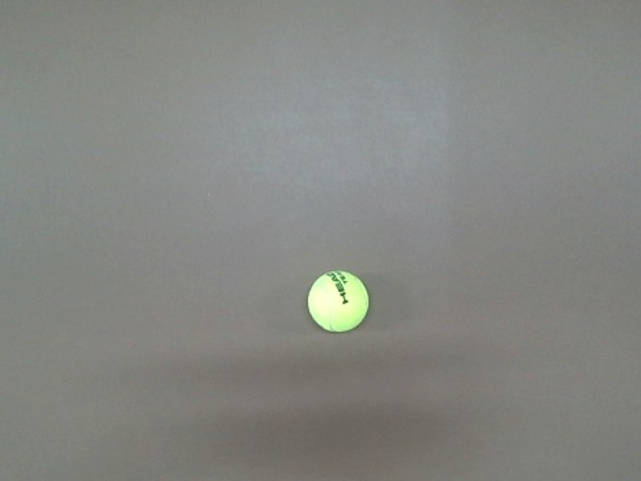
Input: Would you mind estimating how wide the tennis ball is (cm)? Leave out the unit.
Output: 6.3
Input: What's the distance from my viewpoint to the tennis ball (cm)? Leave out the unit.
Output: 55.7
